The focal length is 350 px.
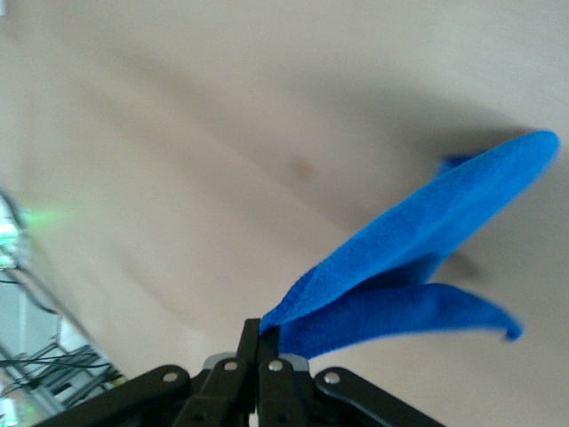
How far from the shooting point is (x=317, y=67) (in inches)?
15.56

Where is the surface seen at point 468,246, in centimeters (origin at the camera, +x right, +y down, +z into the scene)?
(20.3, 3.6, 38.1)

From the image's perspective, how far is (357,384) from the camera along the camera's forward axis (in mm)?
106

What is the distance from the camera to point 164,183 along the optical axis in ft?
1.864

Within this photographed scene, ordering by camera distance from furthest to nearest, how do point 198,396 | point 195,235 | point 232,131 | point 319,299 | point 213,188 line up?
point 195,235 → point 213,188 → point 232,131 → point 319,299 → point 198,396

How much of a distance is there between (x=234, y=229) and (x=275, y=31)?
0.917 feet

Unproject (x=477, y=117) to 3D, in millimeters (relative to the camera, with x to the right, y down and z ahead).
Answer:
(191, -97, 341)

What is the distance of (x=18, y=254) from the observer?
2.943ft

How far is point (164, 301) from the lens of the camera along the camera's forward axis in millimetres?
672

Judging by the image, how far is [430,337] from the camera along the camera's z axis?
441 mm

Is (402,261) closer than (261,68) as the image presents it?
Yes

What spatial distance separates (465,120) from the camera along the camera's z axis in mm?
347

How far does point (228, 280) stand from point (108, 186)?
0.966 ft

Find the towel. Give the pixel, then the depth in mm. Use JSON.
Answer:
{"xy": [418, 258], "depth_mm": 305}

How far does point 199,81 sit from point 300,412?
468 millimetres

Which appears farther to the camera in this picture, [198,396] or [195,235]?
[195,235]

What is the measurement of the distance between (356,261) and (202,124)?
0.363 meters

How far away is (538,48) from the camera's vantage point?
30.4 cm
